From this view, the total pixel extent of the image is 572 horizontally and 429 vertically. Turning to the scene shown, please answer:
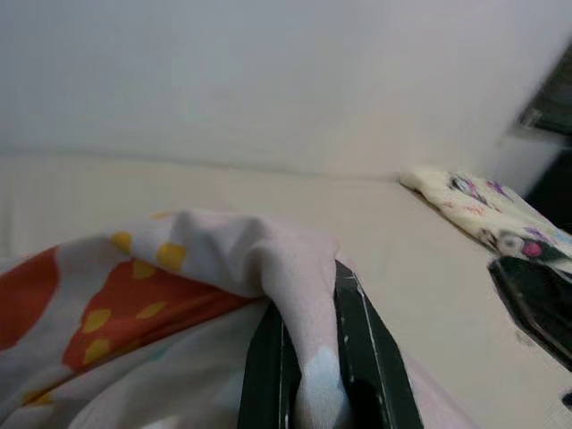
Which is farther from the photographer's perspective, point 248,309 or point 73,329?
point 73,329

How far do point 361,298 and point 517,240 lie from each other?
1239mm

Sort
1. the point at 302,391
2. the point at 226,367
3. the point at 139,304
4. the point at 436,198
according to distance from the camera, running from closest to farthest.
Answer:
the point at 302,391, the point at 226,367, the point at 139,304, the point at 436,198

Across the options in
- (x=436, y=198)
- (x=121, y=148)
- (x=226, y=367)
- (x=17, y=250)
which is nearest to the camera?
(x=226, y=367)

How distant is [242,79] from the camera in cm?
91.1

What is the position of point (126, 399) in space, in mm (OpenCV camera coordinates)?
(-47, 53, 101)

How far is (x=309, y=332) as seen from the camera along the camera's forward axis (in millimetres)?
70

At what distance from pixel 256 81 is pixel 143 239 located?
2.886 feet

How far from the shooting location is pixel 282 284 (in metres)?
0.08

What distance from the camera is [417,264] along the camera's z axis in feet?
3.08

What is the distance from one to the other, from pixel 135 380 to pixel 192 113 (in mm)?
883

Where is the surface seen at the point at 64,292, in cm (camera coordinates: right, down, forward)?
(-8.8, 3.1, 13.9)

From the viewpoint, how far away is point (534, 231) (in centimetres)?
127.3

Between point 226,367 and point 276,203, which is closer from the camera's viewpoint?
point 226,367

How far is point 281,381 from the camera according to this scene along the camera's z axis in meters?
0.07

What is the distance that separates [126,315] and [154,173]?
816 millimetres

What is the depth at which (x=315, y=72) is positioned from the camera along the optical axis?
0.98 meters

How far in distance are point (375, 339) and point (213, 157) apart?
0.97 m

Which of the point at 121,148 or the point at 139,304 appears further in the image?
the point at 121,148

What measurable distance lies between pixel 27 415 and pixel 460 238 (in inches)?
48.08

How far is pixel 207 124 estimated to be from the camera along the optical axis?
0.94 metres

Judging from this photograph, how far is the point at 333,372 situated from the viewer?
0.215 ft

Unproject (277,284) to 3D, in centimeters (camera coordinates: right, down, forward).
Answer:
(-0.3, 1.6, 8.0)
